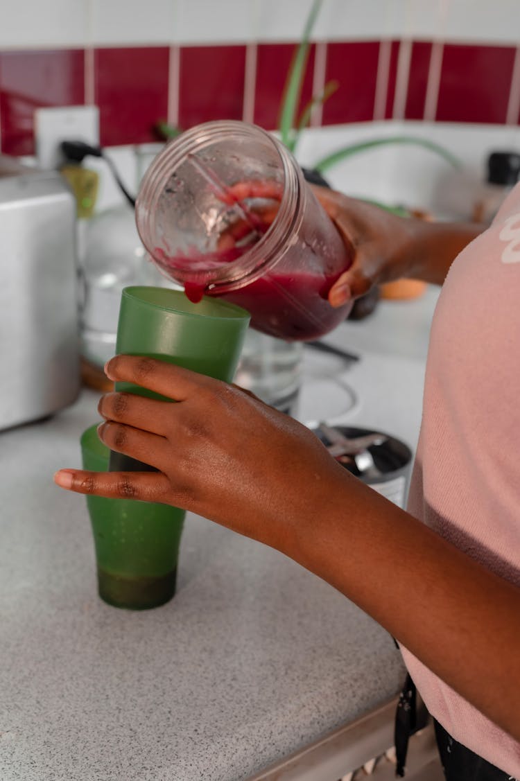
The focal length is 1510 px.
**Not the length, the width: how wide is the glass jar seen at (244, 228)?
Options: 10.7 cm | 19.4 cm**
10.7 cm

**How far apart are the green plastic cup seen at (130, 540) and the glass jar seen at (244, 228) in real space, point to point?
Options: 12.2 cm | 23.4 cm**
23.4 cm

